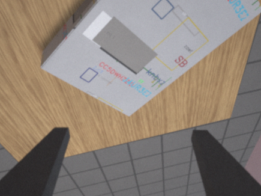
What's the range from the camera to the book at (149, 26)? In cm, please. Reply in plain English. Approximately 20.2 centimetres.
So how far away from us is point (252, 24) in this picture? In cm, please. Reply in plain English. 25.5 centimetres from the camera.
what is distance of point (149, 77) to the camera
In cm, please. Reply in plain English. Depth: 24.3 centimetres.
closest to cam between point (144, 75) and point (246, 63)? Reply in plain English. Point (144, 75) is in front.
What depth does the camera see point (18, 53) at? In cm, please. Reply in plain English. 22.4 centimetres or so.
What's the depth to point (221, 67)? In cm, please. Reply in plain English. It's about 29.0 centimetres away.
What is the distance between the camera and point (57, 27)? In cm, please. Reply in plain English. The camera is 21.4 centimetres from point (57, 27).
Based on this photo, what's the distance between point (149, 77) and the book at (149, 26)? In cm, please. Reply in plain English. approx 5.8 centimetres
